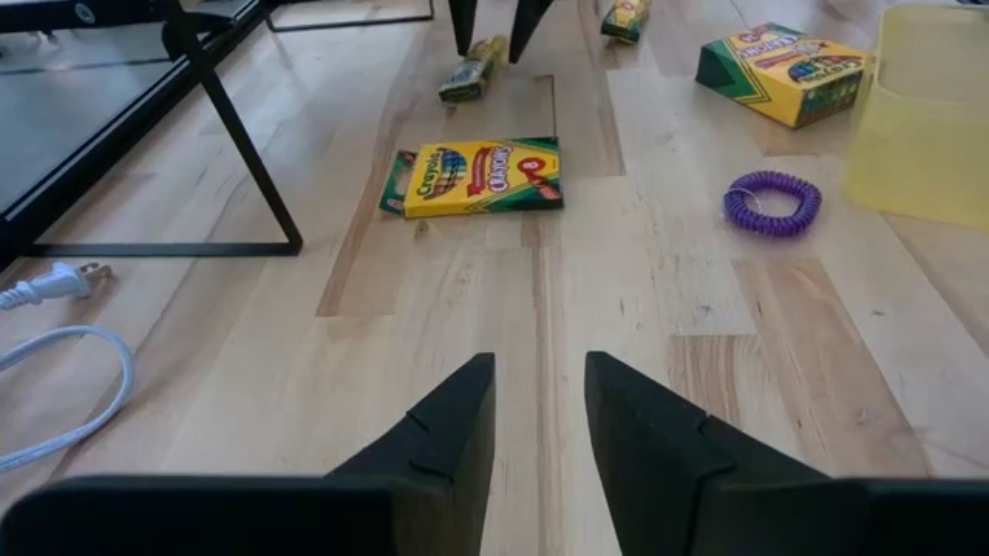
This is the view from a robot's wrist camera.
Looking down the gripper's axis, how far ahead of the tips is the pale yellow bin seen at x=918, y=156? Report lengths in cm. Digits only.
15.6
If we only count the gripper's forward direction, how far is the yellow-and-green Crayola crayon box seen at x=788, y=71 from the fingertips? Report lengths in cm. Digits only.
27.0
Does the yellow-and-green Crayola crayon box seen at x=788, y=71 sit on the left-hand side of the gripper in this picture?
nope
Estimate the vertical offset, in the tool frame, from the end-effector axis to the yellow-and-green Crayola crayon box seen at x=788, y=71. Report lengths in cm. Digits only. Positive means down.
-7.5
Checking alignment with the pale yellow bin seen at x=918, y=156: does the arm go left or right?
right
